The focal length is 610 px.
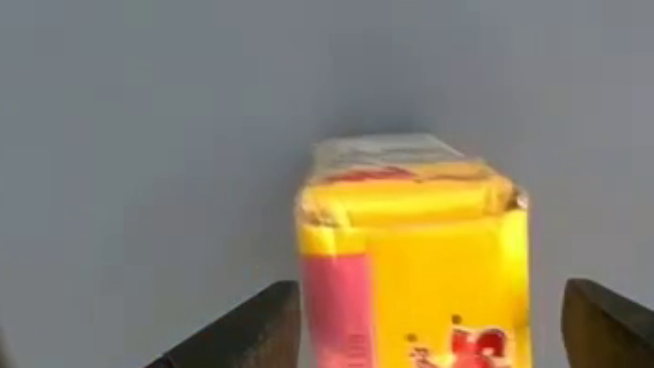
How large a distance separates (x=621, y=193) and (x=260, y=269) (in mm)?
144

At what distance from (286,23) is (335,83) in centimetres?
2.7

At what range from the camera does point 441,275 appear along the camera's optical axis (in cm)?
10.8

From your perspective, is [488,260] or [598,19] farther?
[598,19]

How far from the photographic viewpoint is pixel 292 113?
0.229m

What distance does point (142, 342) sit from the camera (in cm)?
24.8

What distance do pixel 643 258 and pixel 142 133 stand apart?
200mm

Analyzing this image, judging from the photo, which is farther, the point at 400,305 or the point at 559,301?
the point at 559,301

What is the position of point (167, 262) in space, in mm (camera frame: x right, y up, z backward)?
(-61, -31, -242)

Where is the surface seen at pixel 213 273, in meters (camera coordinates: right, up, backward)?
(-0.043, -0.035, -0.241)

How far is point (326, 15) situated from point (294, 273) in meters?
0.098

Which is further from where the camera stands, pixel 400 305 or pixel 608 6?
pixel 608 6

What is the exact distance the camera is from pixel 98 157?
236 mm

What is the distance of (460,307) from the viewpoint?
10.8 cm

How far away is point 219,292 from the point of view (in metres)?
0.243

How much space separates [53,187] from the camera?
239 mm

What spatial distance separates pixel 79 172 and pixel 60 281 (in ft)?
0.144

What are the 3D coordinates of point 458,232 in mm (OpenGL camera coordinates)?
(23, -9, -106)

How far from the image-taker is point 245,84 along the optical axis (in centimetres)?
22.8

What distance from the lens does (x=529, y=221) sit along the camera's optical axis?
0.761 ft

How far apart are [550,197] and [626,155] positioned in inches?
1.32
